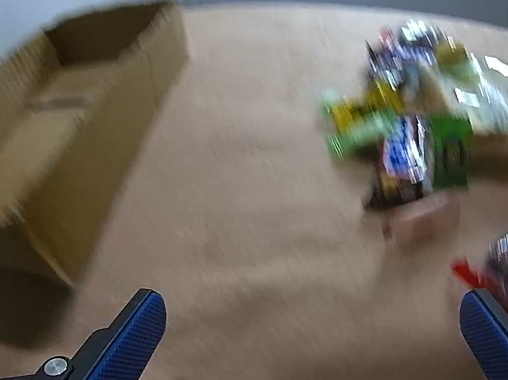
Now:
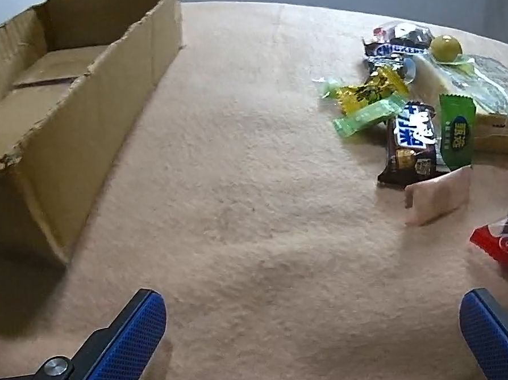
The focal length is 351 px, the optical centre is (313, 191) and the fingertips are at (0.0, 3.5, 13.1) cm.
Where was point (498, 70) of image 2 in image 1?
[506, 78]
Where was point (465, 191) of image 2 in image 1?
[453, 217]
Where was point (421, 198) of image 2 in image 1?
[402, 230]
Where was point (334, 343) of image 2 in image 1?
[303, 370]
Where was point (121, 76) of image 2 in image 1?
[124, 103]
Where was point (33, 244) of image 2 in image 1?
[42, 271]
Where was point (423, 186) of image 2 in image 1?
[404, 217]
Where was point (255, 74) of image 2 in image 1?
[257, 88]
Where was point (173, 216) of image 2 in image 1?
[167, 244]
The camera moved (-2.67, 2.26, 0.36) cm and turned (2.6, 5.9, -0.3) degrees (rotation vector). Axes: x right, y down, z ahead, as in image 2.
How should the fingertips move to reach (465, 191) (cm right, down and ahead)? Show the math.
Match in image 1: (453, 217)
Lens distortion: significant, but it mostly cancels in the depth
Without the rotation = (453, 217) rotated by (-2.6, -5.9, 0.3) degrees = (413, 233)
Disparity in x = 413 - 465 = -52 px
Pixels from centre = 413 - 313 = 100 px
Depth = (focal length * move right - pixels from centre * move ahead) / disparity = (351 * (-2.67) - 100 * 0.36) / (-52) = (-937.17 - 36) / (-52) = -973.17 / (-52) = 18.7 cm
Right of the camera: about 8.7 cm
Down from the camera: about 0.0 cm
Offset = (right, down, depth) - fingertips = (8.7, 0.0, 18.7) - (0.0, 3.5, 13.1) = (8.7, -3.5, 5.6) cm
Is that point where the fingertips would close? no
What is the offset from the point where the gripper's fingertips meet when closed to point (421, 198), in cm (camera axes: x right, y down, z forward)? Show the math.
Match in image 1: (402, 230)
Lens distortion: small
Without the rotation = (402, 230) rotated by (-2.6, -5.9, 0.3) degrees = (365, 246)
Disparity in x = 365 - 421 = -56 px
Pixels from centre = 365 - 313 = 52 px
Depth = (focal length * move right - pixels from centre * move ahead) / disparity = (351 * (-2.67) - 52 * 0.36) / (-56) = (-937.17 - 18.72) / (-56) = -955.89 / (-56) = 17.1 cm
Right of the camera = (x - centre x) * depth / focal length = (421 - 313) * 17.1 / 351 = 5.3 cm
Down from the camera = (y - centre y) * depth / focal length = (198 - 191) * 17.1 / 351 = 0.3 cm
Offset = (right, down, depth) - fingertips = (5.3, 0.3, 17.1) - (0.0, 3.5, 13.1) = (5.3, -3.2, 4.0) cm
Is that point where the fingertips would close? no
